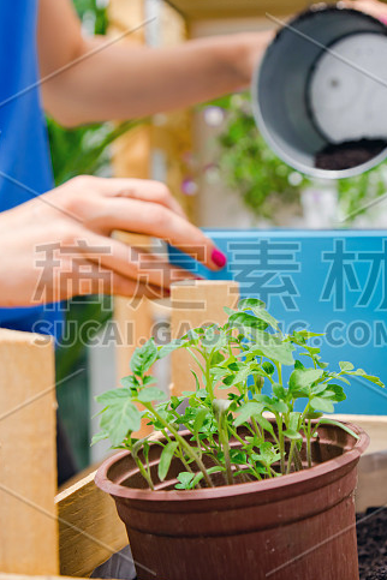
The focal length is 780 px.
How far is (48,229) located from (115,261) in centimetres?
7

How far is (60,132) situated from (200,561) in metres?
1.34

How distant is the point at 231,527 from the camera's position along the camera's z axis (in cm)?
34

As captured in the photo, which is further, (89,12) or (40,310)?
(89,12)

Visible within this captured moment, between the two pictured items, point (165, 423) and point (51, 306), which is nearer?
point (165, 423)

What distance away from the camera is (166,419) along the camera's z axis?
402mm

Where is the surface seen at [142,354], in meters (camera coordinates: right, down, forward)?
(-0.02, 0.03, 0.38)

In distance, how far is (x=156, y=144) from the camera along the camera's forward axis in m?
1.61

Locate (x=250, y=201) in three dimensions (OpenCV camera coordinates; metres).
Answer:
(0.12, -0.19, 1.64)

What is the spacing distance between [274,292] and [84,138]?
44.4 inches

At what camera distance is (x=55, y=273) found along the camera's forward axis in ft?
1.99

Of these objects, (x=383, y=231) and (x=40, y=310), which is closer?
(x=383, y=231)

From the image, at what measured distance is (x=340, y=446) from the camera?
407mm

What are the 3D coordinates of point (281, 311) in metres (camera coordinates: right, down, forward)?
(0.06, 0.02, 0.55)

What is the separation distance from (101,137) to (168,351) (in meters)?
1.33

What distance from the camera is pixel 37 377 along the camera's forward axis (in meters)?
0.32

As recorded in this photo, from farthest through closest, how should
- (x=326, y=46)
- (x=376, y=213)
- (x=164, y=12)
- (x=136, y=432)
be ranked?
(x=164, y=12) → (x=376, y=213) → (x=326, y=46) → (x=136, y=432)

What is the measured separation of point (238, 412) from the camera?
397 millimetres

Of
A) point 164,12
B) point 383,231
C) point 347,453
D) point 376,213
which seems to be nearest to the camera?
point 347,453

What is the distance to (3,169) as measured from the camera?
0.83 m

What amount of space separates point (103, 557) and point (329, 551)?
0.14 m

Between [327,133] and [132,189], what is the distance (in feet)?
1.15

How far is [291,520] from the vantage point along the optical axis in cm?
35
